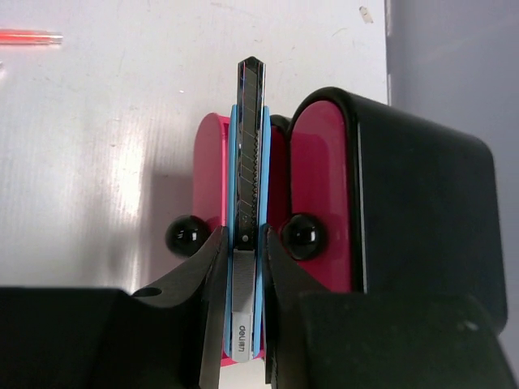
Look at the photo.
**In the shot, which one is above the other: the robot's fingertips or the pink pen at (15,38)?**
the pink pen at (15,38)

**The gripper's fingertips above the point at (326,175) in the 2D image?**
no

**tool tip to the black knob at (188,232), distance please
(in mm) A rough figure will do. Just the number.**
70

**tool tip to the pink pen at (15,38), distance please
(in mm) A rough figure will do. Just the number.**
254

